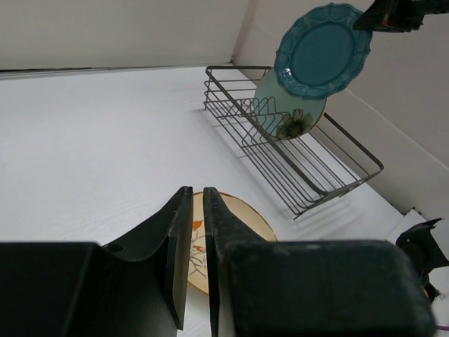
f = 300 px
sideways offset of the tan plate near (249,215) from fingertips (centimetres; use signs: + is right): 8
